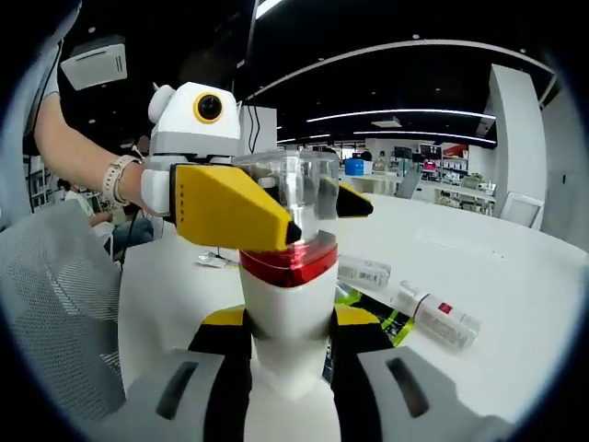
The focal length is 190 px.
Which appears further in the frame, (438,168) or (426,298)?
(438,168)

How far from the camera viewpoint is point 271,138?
4679 mm

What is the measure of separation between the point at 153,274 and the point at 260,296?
305 mm

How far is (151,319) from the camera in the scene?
0.551ft

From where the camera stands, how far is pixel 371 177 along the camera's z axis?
8.170ft

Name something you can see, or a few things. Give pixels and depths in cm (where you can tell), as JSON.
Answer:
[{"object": "clear cap", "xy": [294, 189]}, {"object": "white bottle", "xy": [287, 342], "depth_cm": 8.1}, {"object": "red collar", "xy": [290, 262], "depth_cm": 7.0}, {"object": "white table", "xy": [514, 277]}, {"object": "mesh chair", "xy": [56, 303]}]

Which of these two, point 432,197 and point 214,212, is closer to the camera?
point 214,212

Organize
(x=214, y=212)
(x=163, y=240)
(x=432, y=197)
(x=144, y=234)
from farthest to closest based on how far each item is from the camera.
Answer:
(x=432, y=197)
(x=144, y=234)
(x=163, y=240)
(x=214, y=212)

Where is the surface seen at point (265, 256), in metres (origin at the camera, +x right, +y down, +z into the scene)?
(-0.010, 0.014, 0.072)

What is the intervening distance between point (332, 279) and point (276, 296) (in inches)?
1.05

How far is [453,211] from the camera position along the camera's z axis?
26.02 inches

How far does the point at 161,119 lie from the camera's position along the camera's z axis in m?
0.106

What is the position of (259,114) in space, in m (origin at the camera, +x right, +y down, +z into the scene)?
(-0.807, -2.664, 4.320)

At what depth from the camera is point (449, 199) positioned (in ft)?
10.727

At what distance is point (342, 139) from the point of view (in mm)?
5351

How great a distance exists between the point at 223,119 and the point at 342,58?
3137mm

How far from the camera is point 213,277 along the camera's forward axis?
0.910 feet

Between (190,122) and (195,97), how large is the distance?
0.023 metres
